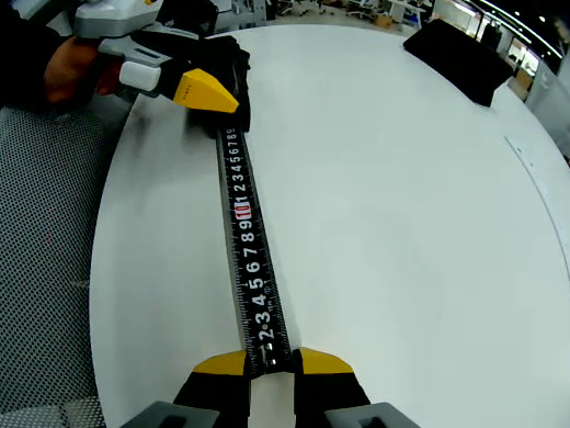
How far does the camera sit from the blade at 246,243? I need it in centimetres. Roughly 13.2 cm.
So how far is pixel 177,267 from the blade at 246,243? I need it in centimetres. Roughly 5.8 cm.
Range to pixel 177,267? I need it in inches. Roughly 5.8 in.
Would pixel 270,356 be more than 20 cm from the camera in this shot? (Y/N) N.
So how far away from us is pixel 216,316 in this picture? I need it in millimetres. Roughly 131 mm.
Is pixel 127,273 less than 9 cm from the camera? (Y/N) N.
